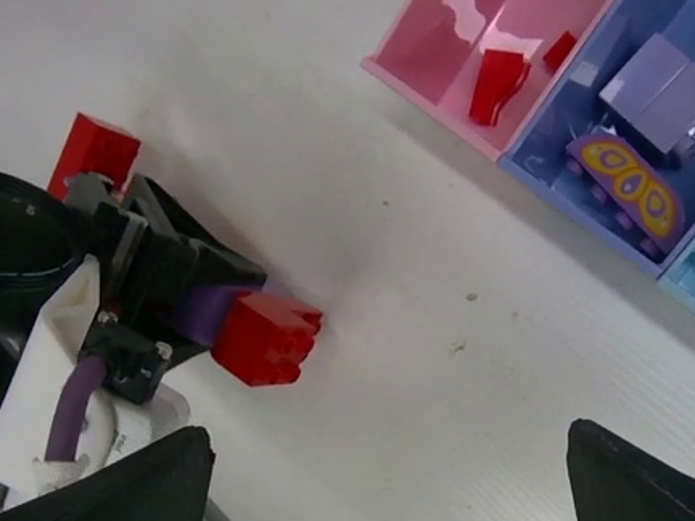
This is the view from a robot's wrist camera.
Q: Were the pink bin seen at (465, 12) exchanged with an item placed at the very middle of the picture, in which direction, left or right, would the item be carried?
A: Right
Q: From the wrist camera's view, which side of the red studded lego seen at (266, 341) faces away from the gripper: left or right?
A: Left
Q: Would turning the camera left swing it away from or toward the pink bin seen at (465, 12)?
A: Away from
